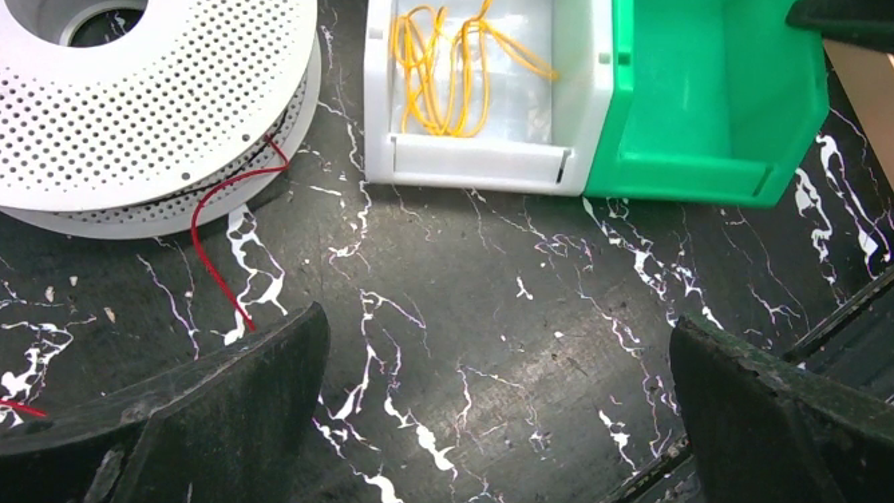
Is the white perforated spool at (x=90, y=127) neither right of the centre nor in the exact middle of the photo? Yes.
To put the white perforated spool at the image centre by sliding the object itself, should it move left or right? Right.
